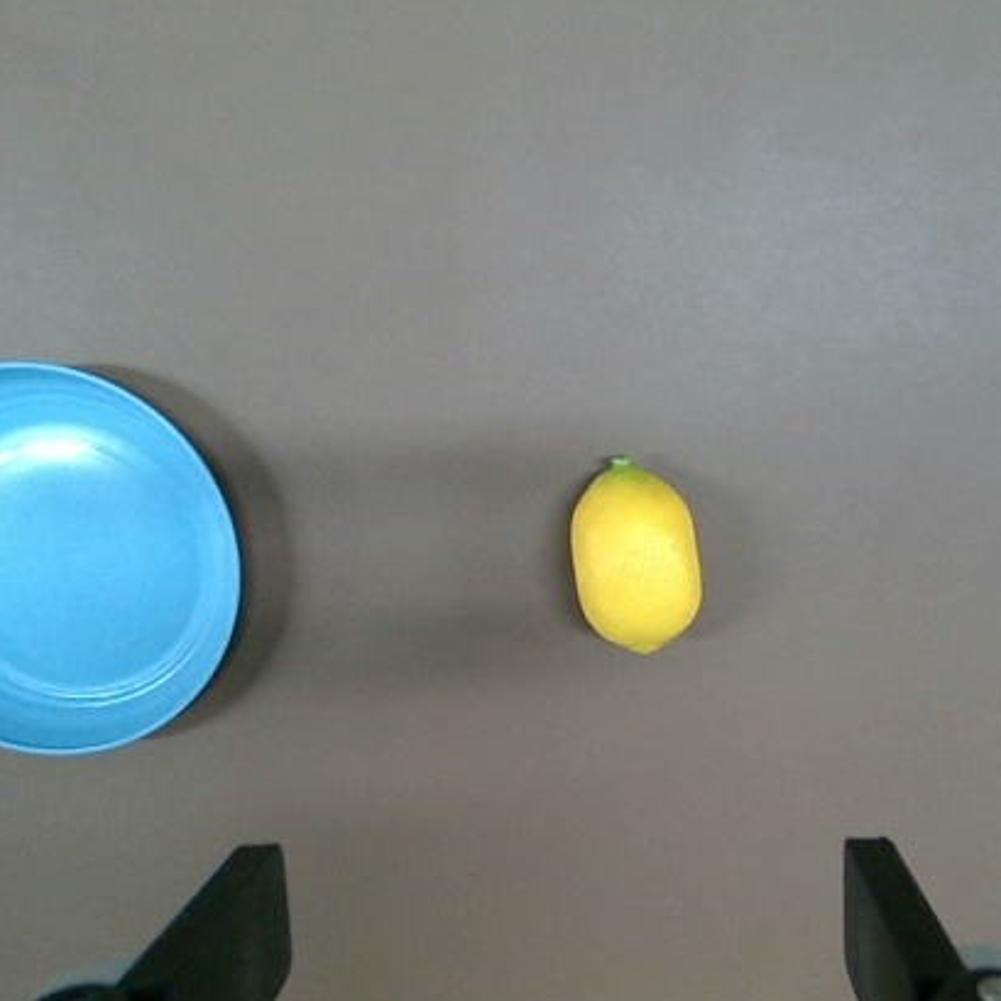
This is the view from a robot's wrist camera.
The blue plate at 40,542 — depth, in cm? 48.2 centimeters
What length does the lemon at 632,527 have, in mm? 95 millimeters
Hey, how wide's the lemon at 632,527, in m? 0.058 meters
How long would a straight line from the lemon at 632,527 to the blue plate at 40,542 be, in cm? 30.8 centimeters
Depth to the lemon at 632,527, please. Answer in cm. 43.0 centimeters
